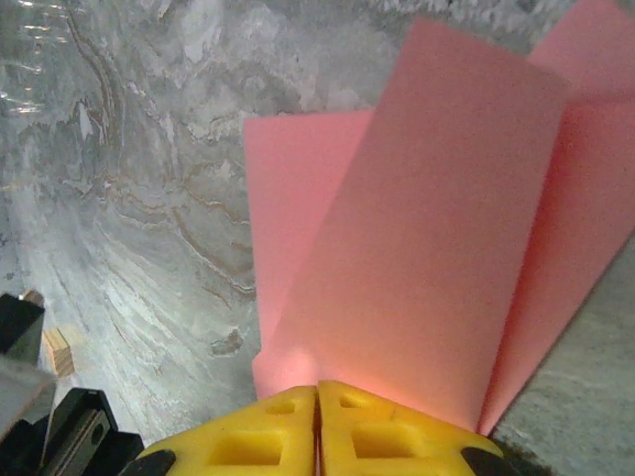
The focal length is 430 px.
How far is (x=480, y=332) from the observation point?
0.064 meters

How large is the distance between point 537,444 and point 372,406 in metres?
0.027

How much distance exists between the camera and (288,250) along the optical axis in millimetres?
98

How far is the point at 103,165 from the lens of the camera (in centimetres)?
20.2

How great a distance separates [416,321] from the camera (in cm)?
7.2

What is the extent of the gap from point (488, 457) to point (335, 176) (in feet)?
0.172

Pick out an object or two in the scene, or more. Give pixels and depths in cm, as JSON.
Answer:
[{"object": "small tan block", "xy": [61, 351], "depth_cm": 39.5}]

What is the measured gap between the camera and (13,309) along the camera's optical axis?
0.272 ft

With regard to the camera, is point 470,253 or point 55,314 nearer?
point 470,253

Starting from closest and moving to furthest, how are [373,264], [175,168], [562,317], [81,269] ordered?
[562,317] < [373,264] < [175,168] < [81,269]

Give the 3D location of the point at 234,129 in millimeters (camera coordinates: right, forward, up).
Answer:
(-21, 108, 27)

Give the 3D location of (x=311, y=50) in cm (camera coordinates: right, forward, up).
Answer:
(-0.1, 8.3, 3.6)

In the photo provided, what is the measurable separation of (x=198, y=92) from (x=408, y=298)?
84 millimetres

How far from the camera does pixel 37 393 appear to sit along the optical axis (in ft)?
0.219

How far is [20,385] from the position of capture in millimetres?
66

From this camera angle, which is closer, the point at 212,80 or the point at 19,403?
the point at 19,403

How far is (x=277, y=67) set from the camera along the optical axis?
91 millimetres
